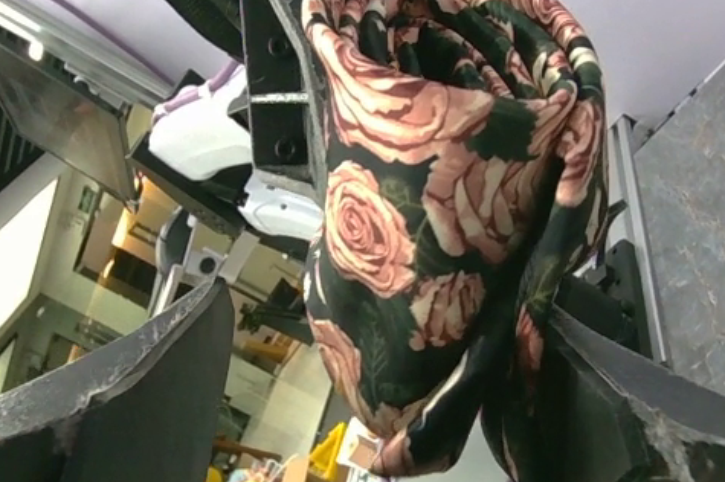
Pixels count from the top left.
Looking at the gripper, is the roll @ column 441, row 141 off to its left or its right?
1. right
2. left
1
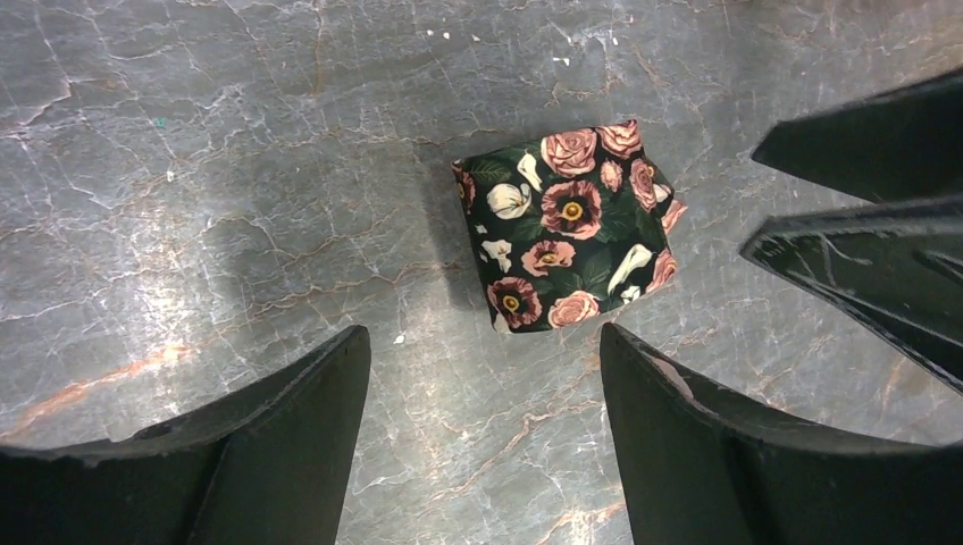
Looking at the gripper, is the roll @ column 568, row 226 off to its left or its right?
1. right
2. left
1
